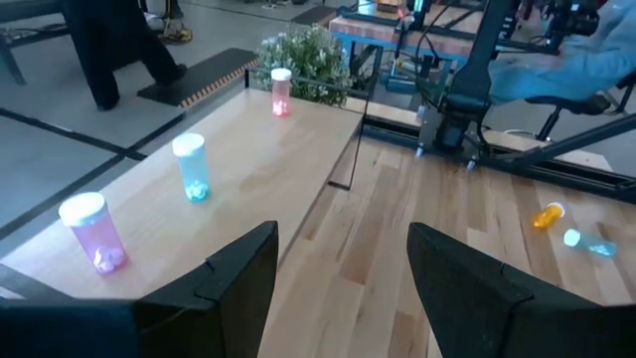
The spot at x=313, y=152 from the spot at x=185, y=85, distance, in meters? 2.753 m
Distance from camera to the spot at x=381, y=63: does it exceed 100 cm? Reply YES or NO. YES
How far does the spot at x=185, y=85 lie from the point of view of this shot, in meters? 2.762 m
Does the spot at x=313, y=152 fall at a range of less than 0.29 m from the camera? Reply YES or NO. NO
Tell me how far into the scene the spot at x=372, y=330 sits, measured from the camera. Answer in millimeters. 377 mm
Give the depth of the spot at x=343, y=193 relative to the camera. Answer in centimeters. 56.6 cm
